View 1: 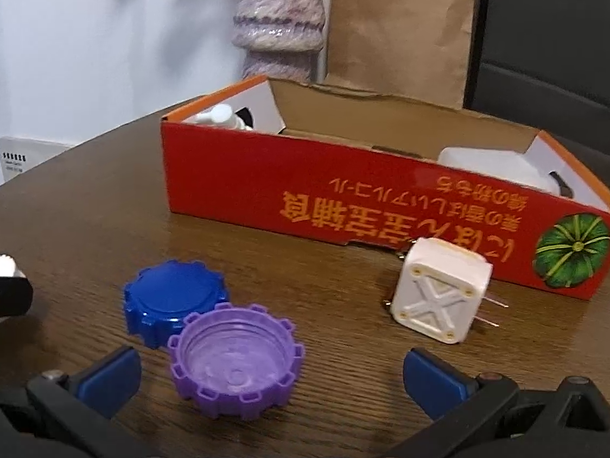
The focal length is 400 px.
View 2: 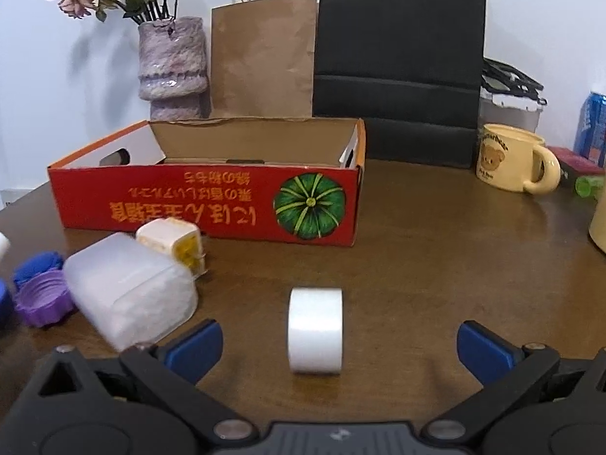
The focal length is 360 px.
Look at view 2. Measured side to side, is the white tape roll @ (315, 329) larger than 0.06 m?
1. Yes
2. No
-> 2
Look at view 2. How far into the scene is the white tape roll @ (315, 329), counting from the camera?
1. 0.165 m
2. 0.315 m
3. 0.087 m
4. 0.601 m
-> 1
